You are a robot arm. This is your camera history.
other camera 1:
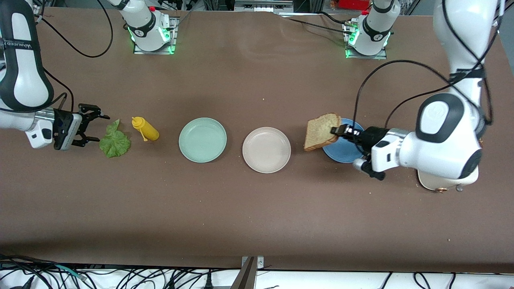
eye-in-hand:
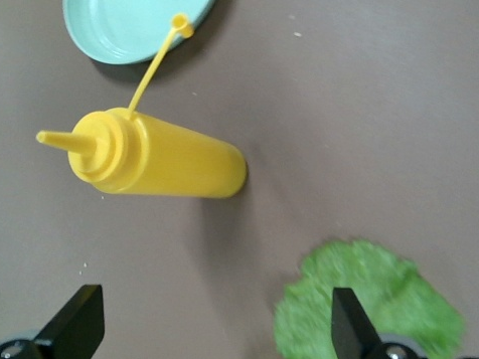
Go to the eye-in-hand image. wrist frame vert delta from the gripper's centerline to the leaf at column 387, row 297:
5 cm down
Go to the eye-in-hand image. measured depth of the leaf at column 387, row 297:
26 cm
